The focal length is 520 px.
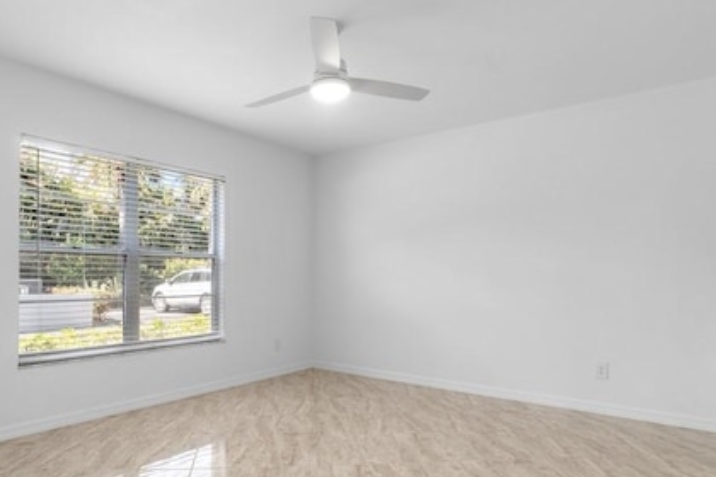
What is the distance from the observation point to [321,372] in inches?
218

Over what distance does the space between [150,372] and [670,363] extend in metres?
3.93

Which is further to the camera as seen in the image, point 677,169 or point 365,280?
point 365,280

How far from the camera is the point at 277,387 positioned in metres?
4.76

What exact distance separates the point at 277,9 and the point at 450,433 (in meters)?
2.84

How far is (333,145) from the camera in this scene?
555 cm

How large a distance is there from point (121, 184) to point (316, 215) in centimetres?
243

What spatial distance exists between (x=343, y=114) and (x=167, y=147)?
151 cm

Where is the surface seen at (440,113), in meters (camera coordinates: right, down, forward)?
(0.66, -1.04, 4.62)

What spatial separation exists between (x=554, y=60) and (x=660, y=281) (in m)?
1.82

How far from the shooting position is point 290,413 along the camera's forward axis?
3.91 m

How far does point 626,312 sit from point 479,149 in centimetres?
182

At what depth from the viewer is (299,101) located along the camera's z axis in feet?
13.6

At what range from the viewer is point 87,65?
328cm

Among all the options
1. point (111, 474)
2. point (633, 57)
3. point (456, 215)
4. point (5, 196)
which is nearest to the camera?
point (111, 474)

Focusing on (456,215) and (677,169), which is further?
(456,215)

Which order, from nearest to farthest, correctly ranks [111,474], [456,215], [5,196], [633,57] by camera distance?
[111,474] → [5,196] → [633,57] → [456,215]

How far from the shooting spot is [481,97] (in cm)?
428

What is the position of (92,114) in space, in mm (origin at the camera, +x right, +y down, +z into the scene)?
(-1946, -905, 3644)

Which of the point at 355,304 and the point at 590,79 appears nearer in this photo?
the point at 590,79

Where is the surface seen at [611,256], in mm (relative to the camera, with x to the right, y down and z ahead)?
(1921, 158, 4332)

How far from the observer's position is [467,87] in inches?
159

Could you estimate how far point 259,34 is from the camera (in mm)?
3004
